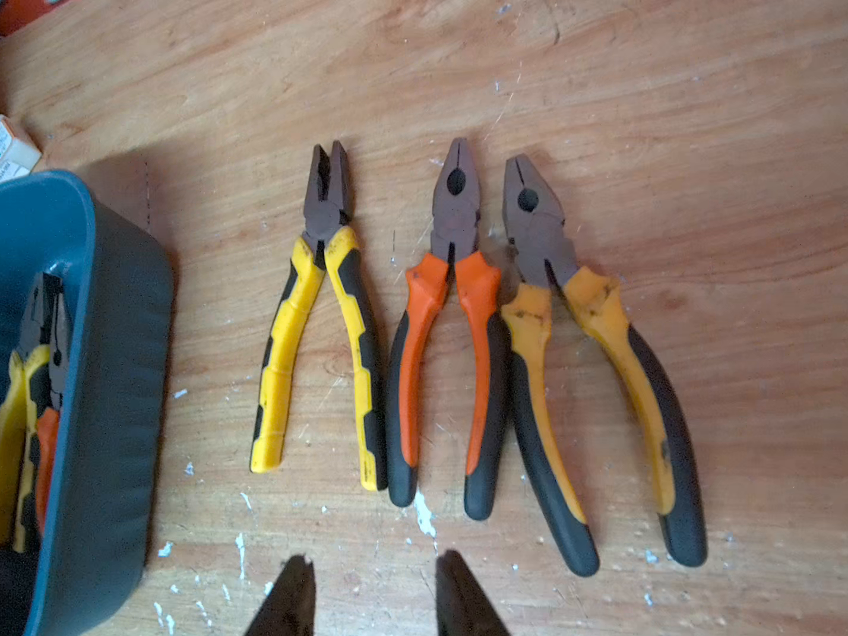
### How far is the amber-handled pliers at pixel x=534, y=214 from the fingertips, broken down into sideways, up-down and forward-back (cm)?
right 7.0, then up 5.8, then forward 12.4

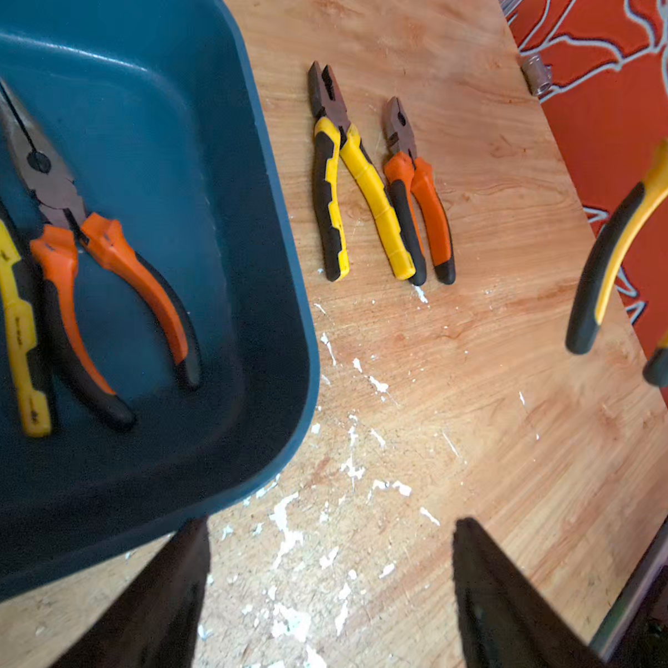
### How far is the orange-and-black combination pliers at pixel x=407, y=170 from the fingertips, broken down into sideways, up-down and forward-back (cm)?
right 7.0, then up 5.5, then forward 27.2

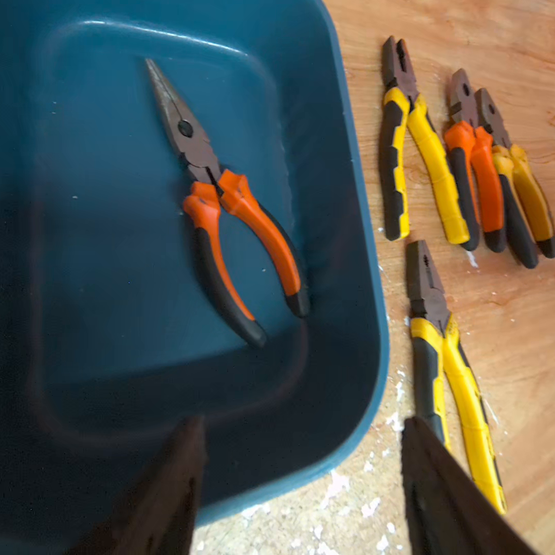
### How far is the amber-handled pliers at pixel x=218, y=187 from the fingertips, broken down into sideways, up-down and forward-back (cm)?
left 4.4, then up 2.3, then forward 12.7

